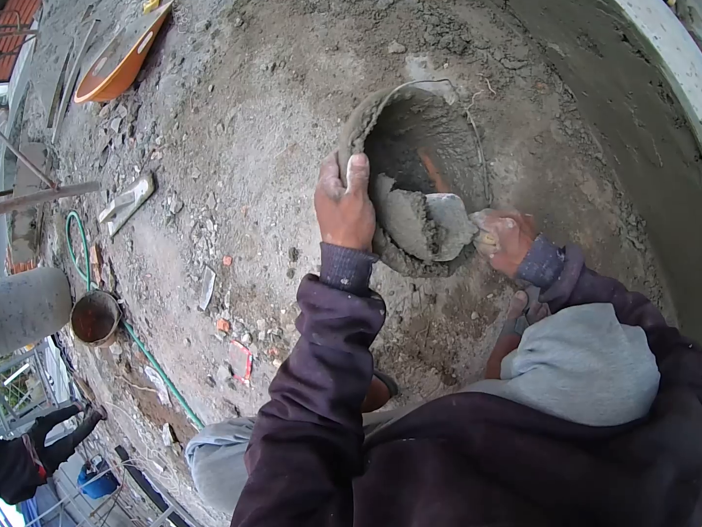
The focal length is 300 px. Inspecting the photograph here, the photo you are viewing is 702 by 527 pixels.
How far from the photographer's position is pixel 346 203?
0.28m

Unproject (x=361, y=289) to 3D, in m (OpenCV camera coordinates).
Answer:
(0.011, 0.026, 0.305)

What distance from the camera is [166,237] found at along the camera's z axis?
0.75m

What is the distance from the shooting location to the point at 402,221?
0.32m

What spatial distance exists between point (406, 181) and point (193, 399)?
38.75 inches

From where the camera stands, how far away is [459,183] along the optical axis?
45.0cm

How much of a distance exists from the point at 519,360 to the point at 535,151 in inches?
15.82

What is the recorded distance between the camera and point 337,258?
285 mm

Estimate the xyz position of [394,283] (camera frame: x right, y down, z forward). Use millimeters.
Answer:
(81, 38, 566)

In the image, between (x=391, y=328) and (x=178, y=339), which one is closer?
(x=391, y=328)

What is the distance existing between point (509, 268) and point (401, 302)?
26.6 cm

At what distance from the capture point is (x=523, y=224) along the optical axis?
31.6 centimetres

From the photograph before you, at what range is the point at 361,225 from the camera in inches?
11.02

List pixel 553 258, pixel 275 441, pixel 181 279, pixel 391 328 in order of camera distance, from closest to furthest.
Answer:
pixel 275 441, pixel 553 258, pixel 391 328, pixel 181 279

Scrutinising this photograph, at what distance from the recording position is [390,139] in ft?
1.49

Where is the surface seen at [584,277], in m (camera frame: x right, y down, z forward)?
(0.272, 0.012, 0.276)

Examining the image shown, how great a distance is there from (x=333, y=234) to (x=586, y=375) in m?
0.26

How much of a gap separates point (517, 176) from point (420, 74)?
264 mm

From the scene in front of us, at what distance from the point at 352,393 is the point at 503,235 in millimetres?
247

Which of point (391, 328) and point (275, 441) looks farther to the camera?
point (391, 328)

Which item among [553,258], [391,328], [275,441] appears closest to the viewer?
[275,441]

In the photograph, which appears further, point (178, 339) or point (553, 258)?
point (178, 339)

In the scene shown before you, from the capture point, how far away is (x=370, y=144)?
453mm
